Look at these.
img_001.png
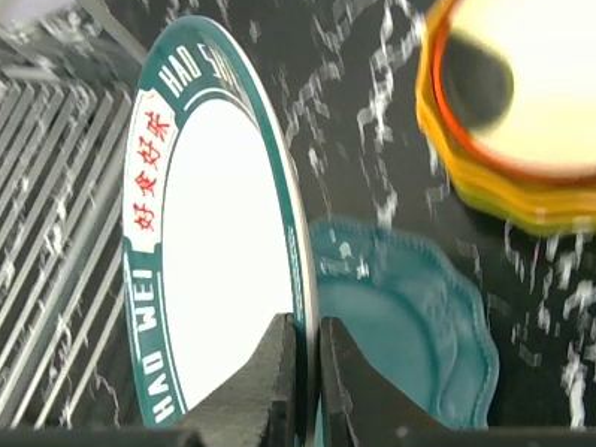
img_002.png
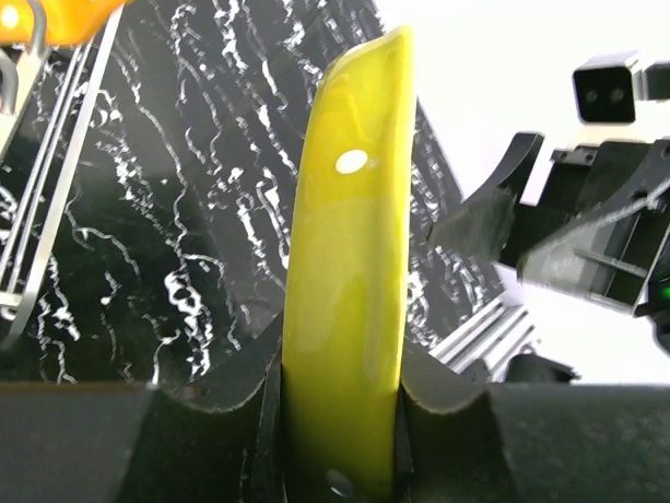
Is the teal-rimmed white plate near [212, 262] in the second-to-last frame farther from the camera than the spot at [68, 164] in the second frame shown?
no
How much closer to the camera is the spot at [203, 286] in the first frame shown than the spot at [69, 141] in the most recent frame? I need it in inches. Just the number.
6.0
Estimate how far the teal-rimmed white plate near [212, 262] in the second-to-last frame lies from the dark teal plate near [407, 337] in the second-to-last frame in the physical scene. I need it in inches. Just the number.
7.4
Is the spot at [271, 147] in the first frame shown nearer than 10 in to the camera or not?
yes
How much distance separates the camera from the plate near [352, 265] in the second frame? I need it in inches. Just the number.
3.2
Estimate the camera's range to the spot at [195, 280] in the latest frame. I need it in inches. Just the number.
15.5
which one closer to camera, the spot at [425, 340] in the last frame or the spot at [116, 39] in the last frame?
spot at [116, 39] in the last frame
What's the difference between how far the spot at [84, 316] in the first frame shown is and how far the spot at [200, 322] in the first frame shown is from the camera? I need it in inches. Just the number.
11.0
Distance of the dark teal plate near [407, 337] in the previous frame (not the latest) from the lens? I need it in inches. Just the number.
14.0
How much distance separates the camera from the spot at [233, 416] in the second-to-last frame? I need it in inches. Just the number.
3.3
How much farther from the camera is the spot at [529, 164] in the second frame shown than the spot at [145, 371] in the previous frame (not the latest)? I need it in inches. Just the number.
2.8
